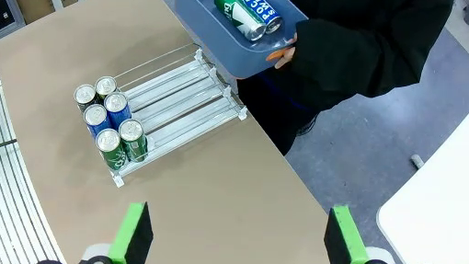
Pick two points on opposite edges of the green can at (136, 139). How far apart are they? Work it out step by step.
Physical size ≈ 5.1 cm
Edges: (123, 144), (145, 136)
Size in the image = sqrt((145 - 123)^2 + (144 - 136)^2) = 23 px
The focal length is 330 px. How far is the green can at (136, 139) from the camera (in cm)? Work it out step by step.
Distance from the camera = focal length * physical size / size in the image = 330 * 5.1 / 23 = 73.2 cm
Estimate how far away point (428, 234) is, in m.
0.795
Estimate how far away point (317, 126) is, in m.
1.956
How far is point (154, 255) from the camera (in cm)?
68.9
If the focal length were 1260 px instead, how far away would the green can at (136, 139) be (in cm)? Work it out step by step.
Distance from the camera = focal length * physical size / size in the image = 1260 * 5.1 / 23 = 279.4 cm
